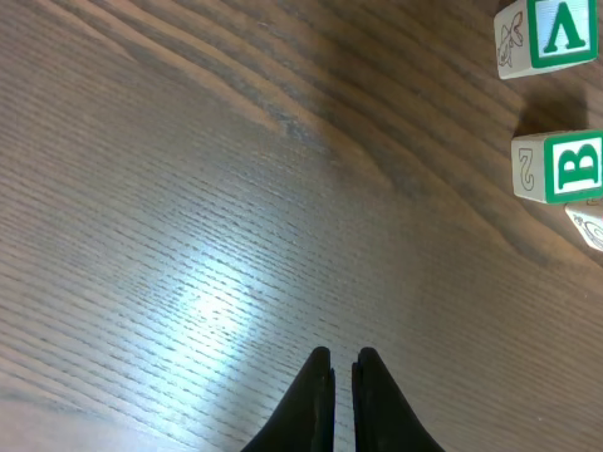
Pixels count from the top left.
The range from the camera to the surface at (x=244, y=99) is 19.7cm.
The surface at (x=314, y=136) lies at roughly 20.0cm from the camera.
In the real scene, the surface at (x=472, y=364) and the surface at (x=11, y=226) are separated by 25.2cm, point to point.
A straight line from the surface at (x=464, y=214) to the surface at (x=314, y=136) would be 8.7cm long.
